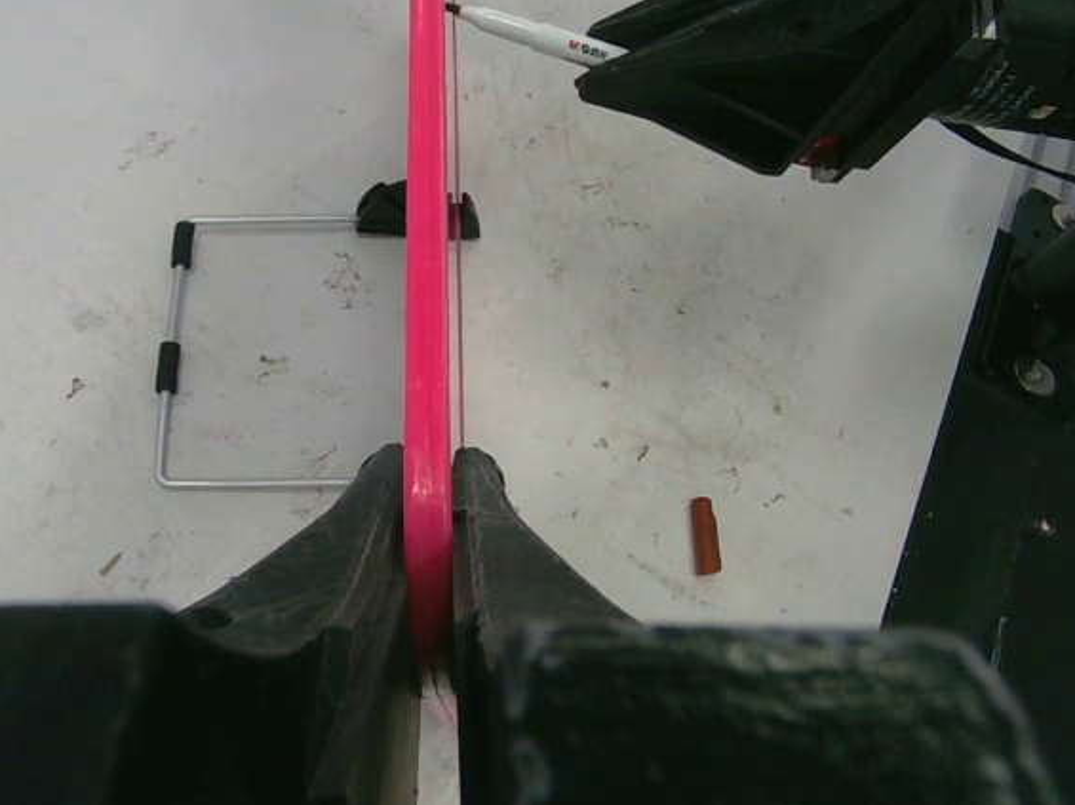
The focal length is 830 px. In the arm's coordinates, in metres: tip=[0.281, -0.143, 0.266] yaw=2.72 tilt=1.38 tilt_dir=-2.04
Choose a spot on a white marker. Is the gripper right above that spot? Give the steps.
White marker: at (560, 44)
Where the gripper would land: (332, 666)
Gap right in the image ≈ 0.049 m
Gap up in the image ≈ 0.177 m
Image right, in the arm's axes = (cos(yaw), sin(yaw)) = (cos(2.72), sin(2.72)) = (-0.912, 0.409)
Image up, in the arm's axes = (-sin(yaw), cos(yaw)) = (-0.409, -0.912)
Move = gap right * image right + gap up * image up = 0.049 * (-0.912, 0.409) + 0.177 * (-0.409, -0.912) = (-0.117, -0.141) m
Goal = tip + move = (0.281, -0.143) + (-0.117, -0.141) = (0.164, -0.284) m
Distance to move = sqrt((-0.117)^2 + (-0.141)^2) = 0.183 m
Lined up (within 0.02 m)? 0.183 >= 0.02, so no
